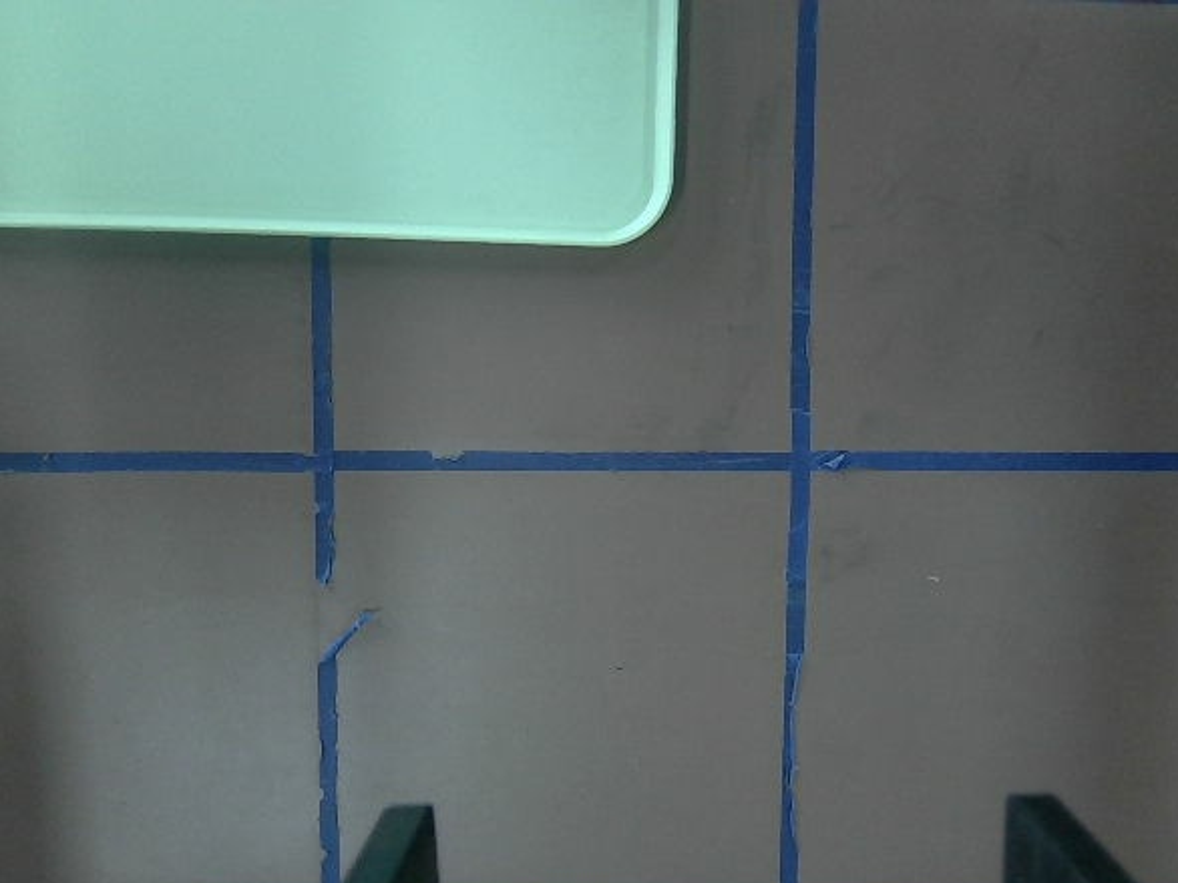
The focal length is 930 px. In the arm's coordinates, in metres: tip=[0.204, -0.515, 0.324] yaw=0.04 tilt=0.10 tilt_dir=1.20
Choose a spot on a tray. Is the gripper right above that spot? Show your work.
Tray: at (322, 111)
Where the gripper would land: (650, 588)
Error right in the image ≈ -0.158 m
Error up in the image ≈ 0.240 m
Image right, in the arm's axes = (cos(yaw), sin(yaw)) = (cos(0.04), sin(0.04)) = (0.999, 0.040)
Image up, in the arm's axes = (-sin(yaw), cos(yaw)) = (-0.040, 0.999)
Move = error right × image right + error up × image up = -0.158 × (0.999, 0.040) + 0.240 × (-0.040, 0.999) = (-0.167, 0.233) m
Target = tip + move = (0.204, -0.515) + (-0.167, 0.233) = (0.037, -0.282) m
Length of the move = √((-0.167)² + 0.233²) = 0.287 m
Lined up (within 0.02 m)? 0.287 ≥ 0.02, so no
